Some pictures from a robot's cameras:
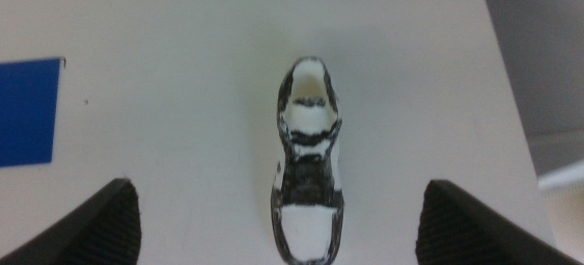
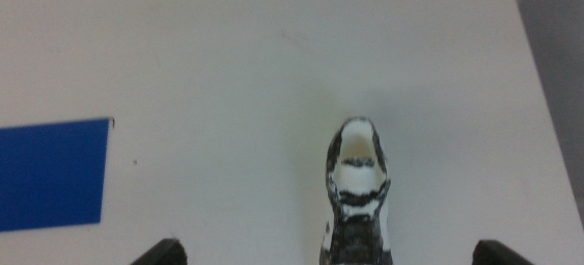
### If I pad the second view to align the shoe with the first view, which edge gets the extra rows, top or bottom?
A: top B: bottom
B

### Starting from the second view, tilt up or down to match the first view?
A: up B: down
B

